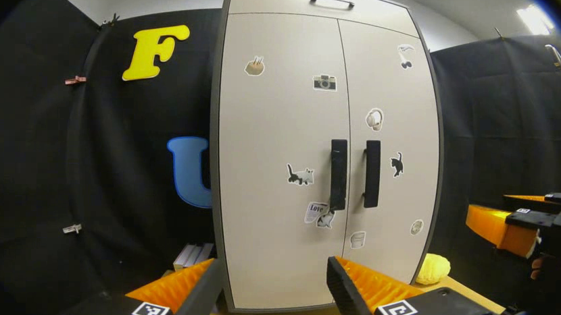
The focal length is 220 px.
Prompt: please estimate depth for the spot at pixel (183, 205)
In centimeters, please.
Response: 77.9 cm or so.

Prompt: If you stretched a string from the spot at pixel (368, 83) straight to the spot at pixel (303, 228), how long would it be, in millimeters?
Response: approx 379 mm

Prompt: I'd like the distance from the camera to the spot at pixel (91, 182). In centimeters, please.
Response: About 64.6 cm from the camera.

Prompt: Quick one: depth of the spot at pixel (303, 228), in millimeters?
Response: It's 424 mm away.

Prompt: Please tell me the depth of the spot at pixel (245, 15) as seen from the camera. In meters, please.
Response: I'd estimate 0.390 m.

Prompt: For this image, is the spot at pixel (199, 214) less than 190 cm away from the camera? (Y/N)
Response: Y

